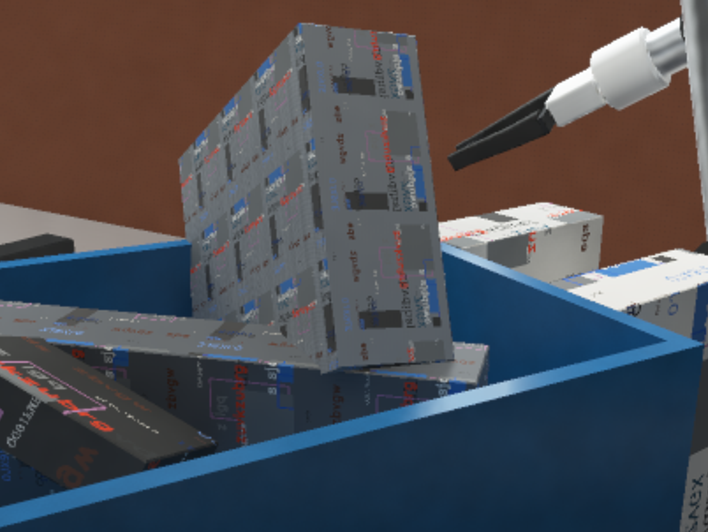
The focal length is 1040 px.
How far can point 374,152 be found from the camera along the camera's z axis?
0.498 metres

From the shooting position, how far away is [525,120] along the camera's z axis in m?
1.037

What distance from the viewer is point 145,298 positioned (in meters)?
0.654

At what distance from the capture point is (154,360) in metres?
0.501

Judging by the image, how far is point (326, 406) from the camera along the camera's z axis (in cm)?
48.7

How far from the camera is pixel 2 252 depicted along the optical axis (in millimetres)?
2004
